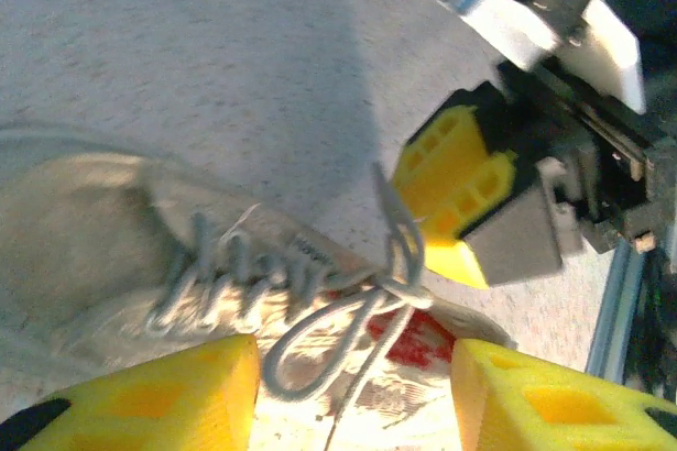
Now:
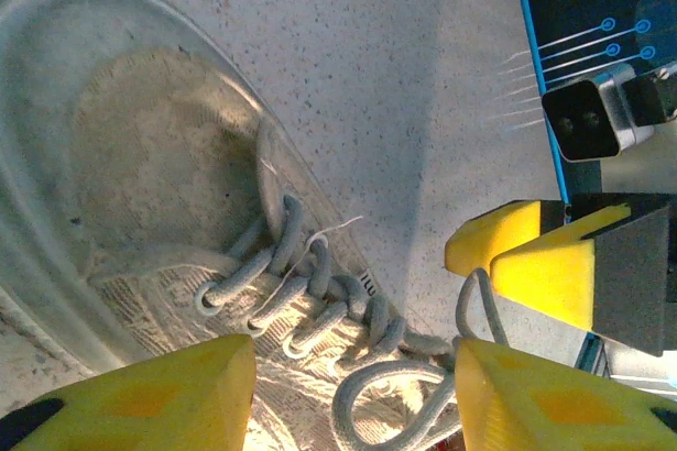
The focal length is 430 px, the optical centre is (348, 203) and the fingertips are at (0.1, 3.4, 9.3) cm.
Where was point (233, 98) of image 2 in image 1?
[108, 167]
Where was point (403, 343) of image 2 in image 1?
[325, 289]
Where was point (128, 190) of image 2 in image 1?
[63, 277]
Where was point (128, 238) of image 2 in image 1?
[79, 308]
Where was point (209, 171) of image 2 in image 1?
[131, 223]
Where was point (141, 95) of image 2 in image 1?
[29, 210]
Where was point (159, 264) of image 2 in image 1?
[106, 317]
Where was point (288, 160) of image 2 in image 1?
[186, 183]
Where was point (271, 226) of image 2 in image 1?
[185, 247]
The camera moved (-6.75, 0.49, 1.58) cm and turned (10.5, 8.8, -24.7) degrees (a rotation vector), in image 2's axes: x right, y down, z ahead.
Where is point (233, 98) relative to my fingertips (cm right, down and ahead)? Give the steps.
Same point in image 1: (108, 167)
Lens distortion: small
Without the rotation = (108, 167) rotated by (-10.5, -8.8, 24.7) degrees = (45, 124)
Parallax in x = 45 - 233 = -188 px
Pixels from centre = 45 - 348 = -303 px
Depth = (focal length · move right - pixels from centre · move ahead) / parallax = (430 · (-6.75) - (-303) · 1.58) / (-188) = (-2902.5 - (-478.74)) / (-188) = -2423.76 / (-188) = 12.9 cm
Right of the camera = (x - centre x) · depth / focal length = (233 - 348) · 12.9 / 430 = -3.5 cm
Down from the camera = (y - centre y) · depth / focal length = (98 - 203) · 12.9 / 430 = -3.1 cm
Offset = (right, down, depth) - fingertips = (-3.5, -3.1, 12.9) - (0.1, 3.4, 9.3) = (-3.6, -6.5, 3.6) cm
Is that point where the fingertips would close? no
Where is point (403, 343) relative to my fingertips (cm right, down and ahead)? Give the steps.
Same point in image 1: (325, 289)
Lens distortion: small
Without the rotation = (325, 289) rotated by (-10.5, -8.8, 24.7) degrees = (202, 342)
Parallax in x = 202 - 403 = -201 px
Pixels from centre = 202 - 348 = -146 px
Depth = (focal length · move right - pixels from centre · move ahead) / parallax = (430 · (-6.75) - (-146) · 1.58) / (-201) = (-2902.5 - (-230.68)) / (-201) = -2671.82 / (-201) = 13.3 cm
Right of the camera = (x - centre x) · depth / focal length = (403 - 348) · 13.3 / 430 = 1.7 cm
Down from the camera = (y - centre y) · depth / focal length = (343 - 203) · 13.3 / 430 = 4.3 cm
Offset = (right, down, depth) - fingertips = (1.7, 4.3, 13.3) - (0.1, 3.4, 9.3) = (1.6, 0.9, 4.0) cm
Is that point where the fingertips would close? no
